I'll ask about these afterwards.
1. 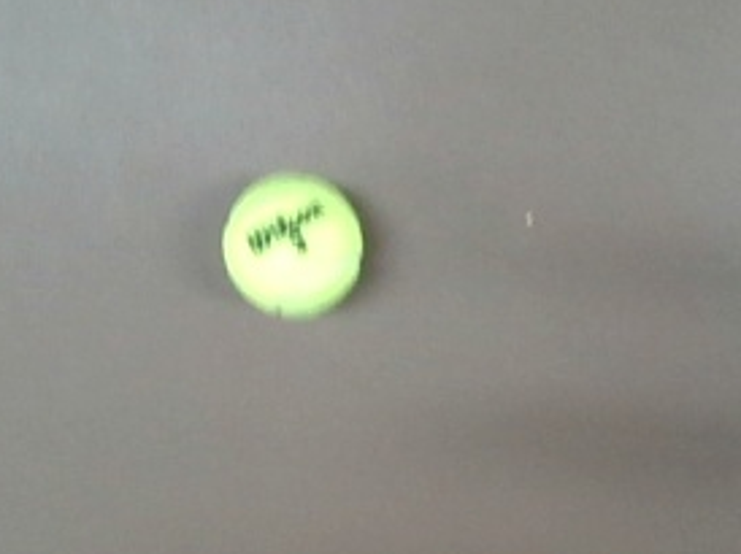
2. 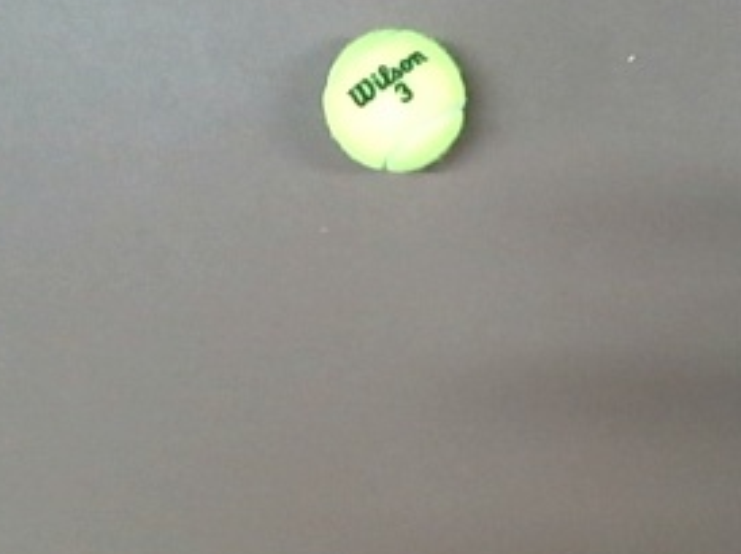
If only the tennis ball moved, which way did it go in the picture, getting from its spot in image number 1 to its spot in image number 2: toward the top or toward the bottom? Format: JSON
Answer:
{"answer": "toward the top"}
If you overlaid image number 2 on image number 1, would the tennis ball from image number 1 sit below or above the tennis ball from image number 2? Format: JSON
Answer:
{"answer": "below"}
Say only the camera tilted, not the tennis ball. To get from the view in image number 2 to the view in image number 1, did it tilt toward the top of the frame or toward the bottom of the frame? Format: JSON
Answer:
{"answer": "toward the top of the frame"}
